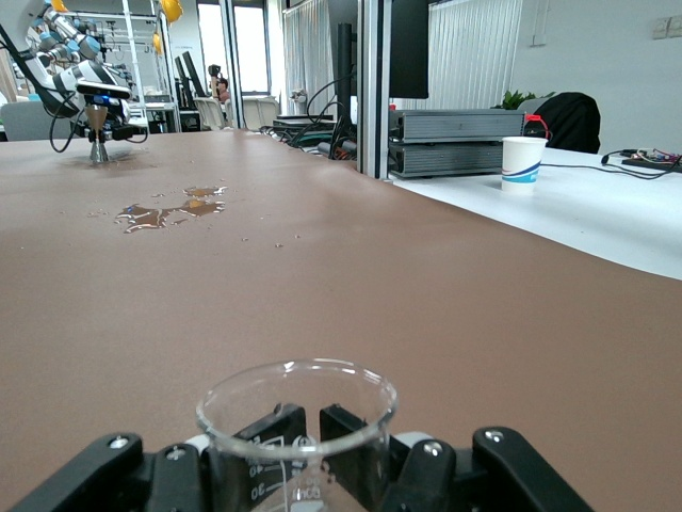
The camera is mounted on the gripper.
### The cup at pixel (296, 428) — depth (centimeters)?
13.3cm.

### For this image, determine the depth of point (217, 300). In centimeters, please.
32.0cm.

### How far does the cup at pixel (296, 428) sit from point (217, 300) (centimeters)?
20.5cm.

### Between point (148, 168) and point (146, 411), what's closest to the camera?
Point (146, 411).

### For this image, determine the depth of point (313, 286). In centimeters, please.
34.1cm.

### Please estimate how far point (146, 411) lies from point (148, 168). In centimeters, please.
78.2cm.

